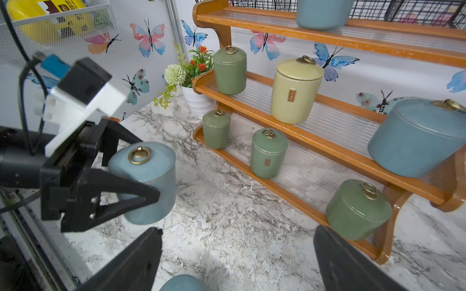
Input: If the photo were a map with north at the top, would the blue jar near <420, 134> be north of the pale blue canister near <321, 14>?
Output: No
Input: Someone sharing the camera's viewpoint is told to glance toward the blue jar. With 12 o'clock straight ahead, should they glance nearer 9 o'clock or 3 o'clock?
Output: 3 o'clock
Input: If the pale blue canister near <321, 14> is pushed straight away from the blue jar, which way does the pale blue canister near <321, 14> slide in the image, right or left?
Output: Left
Input: If the camera's view of one object were obstructed by the other after lining them up, which would be getting obstructed, the pale blue canister near <321, 14> or the sage green canister near <230, 67>?
Output: The sage green canister
Input: If a robot cleared objects in order of distance from the camera, farthest first, would the sage green canister near <230, 67> be cleared before the pale blue canister near <321, 14>?
Output: Yes
Input: In standard image coordinates, where y grows downward, which of the pale blue canister near <321, 14> or the cream-yellow canister near <298, 74> has the smaller y value?
Output: The pale blue canister
